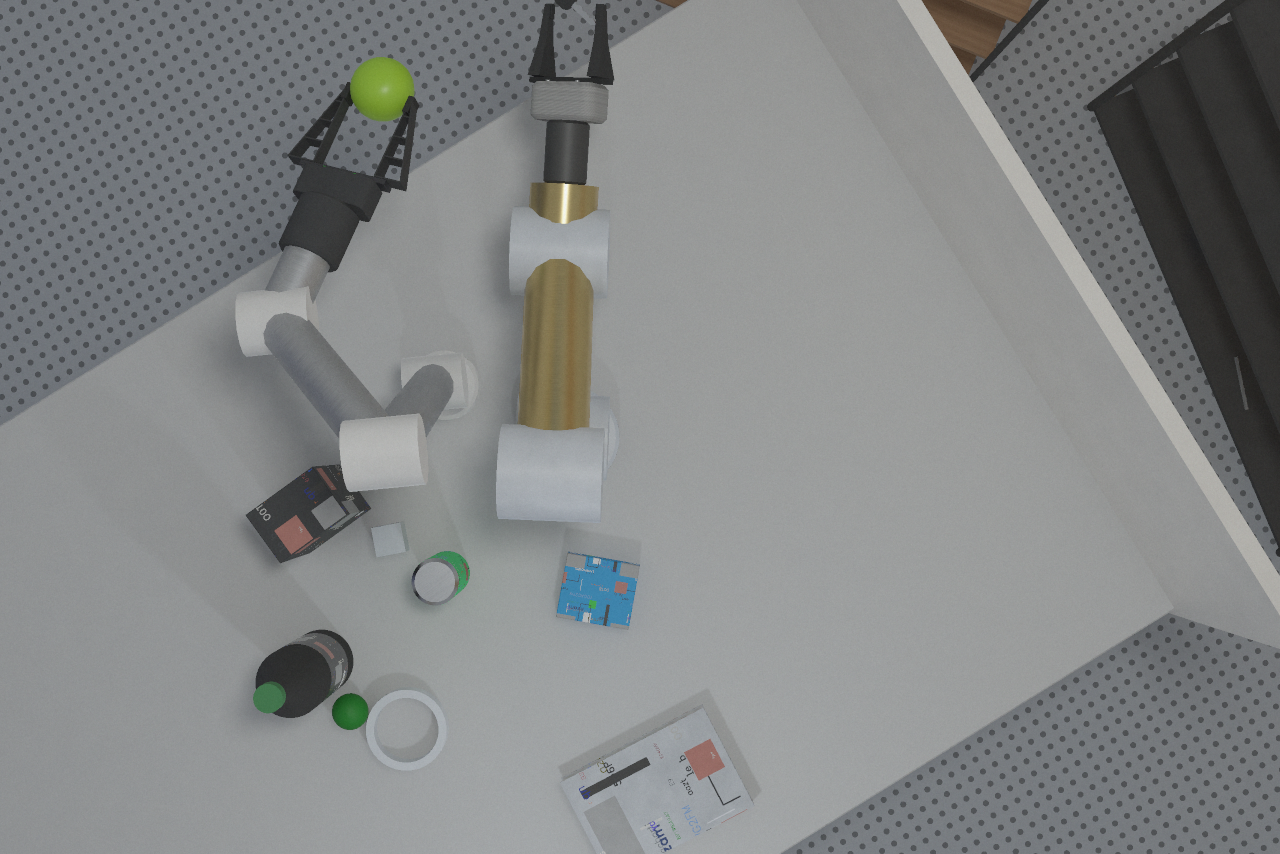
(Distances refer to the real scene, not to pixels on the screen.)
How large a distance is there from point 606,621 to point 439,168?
0.573m

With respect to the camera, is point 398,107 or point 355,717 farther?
point 355,717

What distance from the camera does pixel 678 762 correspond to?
205.3 cm

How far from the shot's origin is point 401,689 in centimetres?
206.4

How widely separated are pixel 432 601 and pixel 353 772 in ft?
0.906

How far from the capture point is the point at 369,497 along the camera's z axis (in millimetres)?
2084

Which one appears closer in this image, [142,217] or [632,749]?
[632,749]

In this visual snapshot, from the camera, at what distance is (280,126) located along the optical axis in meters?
2.749

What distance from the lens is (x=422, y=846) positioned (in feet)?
6.826

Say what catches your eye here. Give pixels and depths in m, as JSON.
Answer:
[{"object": "bottle", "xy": [303, 674], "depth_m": 1.865}, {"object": "box", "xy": [598, 590], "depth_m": 2.055}]

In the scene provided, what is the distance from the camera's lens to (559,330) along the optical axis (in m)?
1.747

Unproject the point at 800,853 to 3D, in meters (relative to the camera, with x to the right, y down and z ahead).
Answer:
(0.251, 0.667, 2.739)

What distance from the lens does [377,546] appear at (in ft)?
6.722

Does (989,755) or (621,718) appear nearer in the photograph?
(621,718)

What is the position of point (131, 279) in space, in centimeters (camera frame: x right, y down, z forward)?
(-79.7, -23.1, 274.7)

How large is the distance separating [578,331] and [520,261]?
100 mm

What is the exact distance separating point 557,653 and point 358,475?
2.098 feet

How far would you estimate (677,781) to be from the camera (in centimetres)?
205.3
